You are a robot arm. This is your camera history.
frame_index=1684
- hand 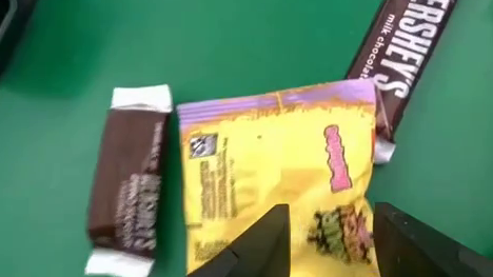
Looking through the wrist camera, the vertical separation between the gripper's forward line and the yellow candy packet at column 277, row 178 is 9 millimetres up.
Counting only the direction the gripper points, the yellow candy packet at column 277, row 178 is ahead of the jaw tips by 16 millimetres.
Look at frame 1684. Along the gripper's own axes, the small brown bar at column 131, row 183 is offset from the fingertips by 76 millimetres to the left, 3 millimetres up and 27 millimetres forward.
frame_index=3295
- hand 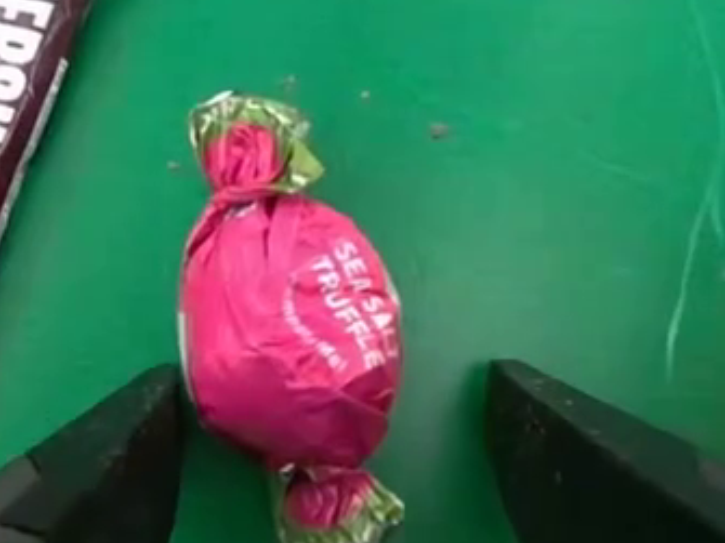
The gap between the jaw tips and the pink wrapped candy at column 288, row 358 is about 28 millimetres.
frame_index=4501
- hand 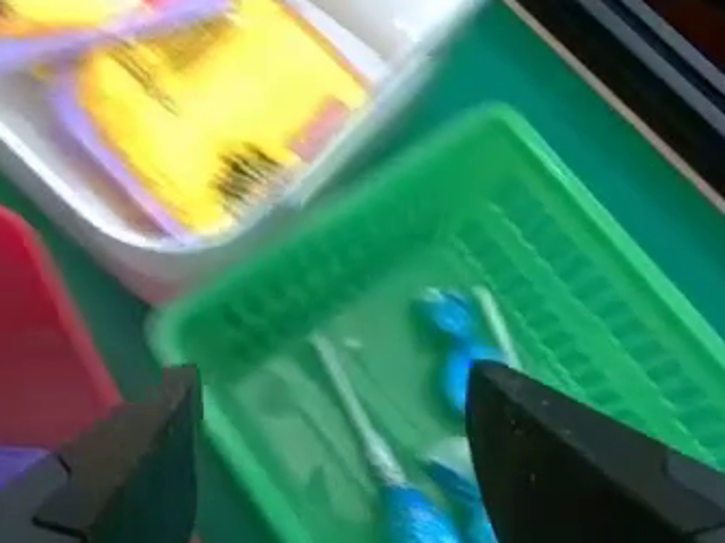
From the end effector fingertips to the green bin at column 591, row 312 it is 116 millimetres.
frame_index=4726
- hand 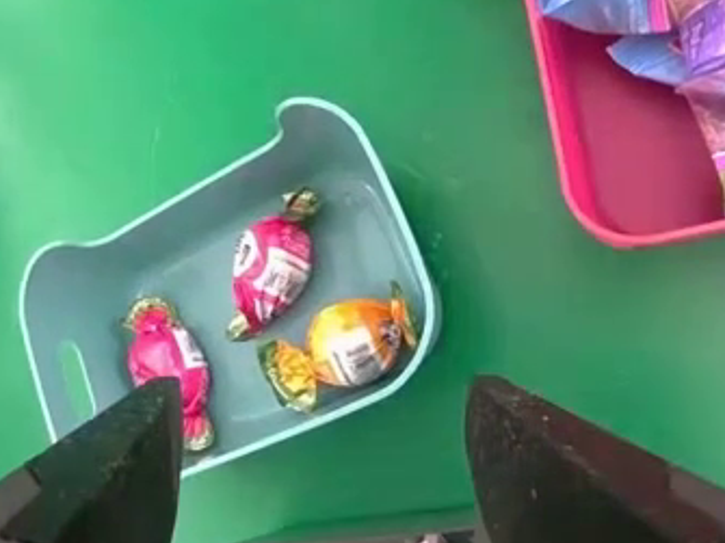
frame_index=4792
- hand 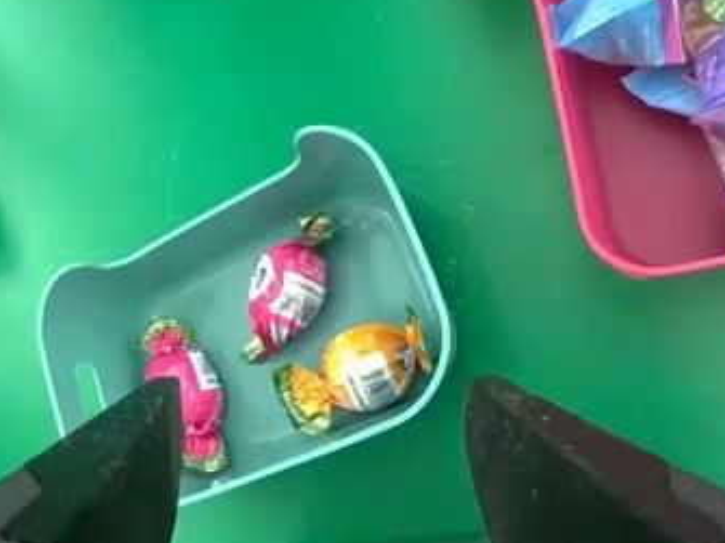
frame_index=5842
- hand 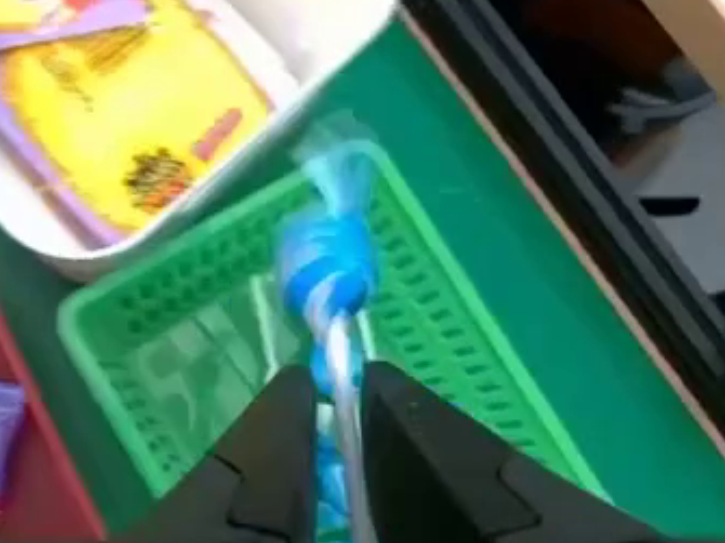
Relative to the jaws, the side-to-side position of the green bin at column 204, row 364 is 32 millimetres to the left.
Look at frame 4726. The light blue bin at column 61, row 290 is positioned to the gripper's left.
